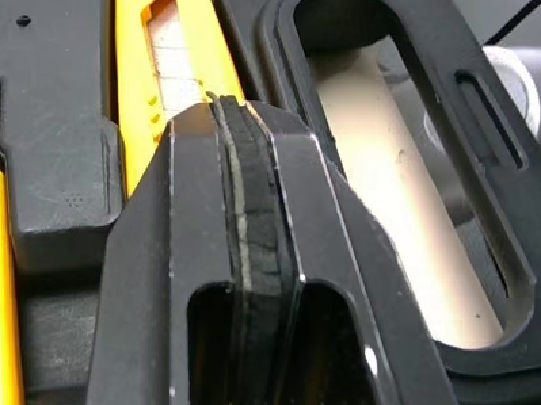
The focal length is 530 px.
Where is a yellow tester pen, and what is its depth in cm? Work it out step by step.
Pixel: (172, 57)
Endpoints: (118, 75), (232, 63)
Span in pixels = sqrt((232 - 118)^2 + (75 - 63)^2) = 115 px
Real span: about 2.6 cm
Distance = focal length * real span / span in pixels = 530 * 2.6 / 115 = 12.0 cm
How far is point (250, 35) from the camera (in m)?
0.12
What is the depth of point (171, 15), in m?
0.13
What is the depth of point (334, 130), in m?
0.12
